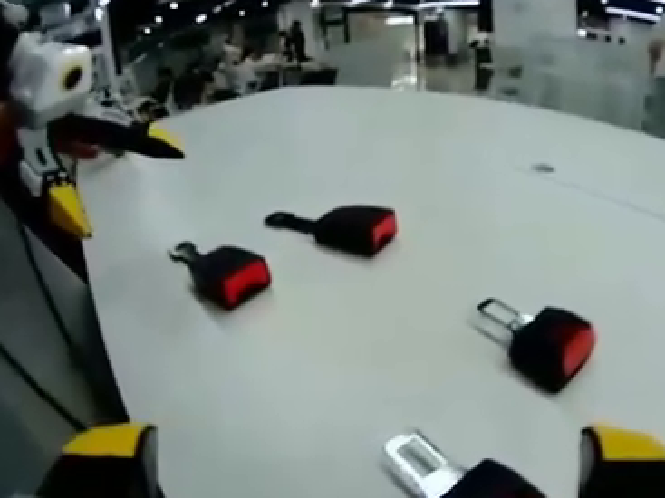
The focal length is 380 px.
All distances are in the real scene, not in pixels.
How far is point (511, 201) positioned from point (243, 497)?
1.393 feet

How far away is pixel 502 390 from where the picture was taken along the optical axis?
0.683ft

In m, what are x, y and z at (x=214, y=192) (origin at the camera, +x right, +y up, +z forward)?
(-0.179, 0.086, 0.562)

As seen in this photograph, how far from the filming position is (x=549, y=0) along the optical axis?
11.471ft

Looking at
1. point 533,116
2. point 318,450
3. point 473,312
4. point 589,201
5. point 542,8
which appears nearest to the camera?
point 318,450

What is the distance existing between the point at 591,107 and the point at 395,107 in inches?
25.95

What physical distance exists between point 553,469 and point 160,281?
0.365m

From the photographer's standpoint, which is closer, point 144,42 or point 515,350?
point 515,350

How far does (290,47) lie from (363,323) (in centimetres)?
616.6

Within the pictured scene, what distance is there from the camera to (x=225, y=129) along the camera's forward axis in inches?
40.57

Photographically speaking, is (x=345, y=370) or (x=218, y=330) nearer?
(x=345, y=370)

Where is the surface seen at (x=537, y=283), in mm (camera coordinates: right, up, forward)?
(174, -28, 294)

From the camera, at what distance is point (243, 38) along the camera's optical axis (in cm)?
544.2

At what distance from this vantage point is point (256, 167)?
2.133 feet

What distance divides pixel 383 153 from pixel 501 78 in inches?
112.49

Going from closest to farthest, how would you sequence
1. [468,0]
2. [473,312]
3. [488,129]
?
1. [473,312]
2. [488,129]
3. [468,0]

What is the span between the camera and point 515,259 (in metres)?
0.328

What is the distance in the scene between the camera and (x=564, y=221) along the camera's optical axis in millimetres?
381

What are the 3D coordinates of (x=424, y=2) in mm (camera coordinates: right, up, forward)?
(1397, 3887, 4998)

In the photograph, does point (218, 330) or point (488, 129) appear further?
point (488, 129)

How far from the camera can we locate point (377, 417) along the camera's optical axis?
206 mm

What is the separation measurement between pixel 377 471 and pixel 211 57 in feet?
21.214

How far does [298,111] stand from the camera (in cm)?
113.6
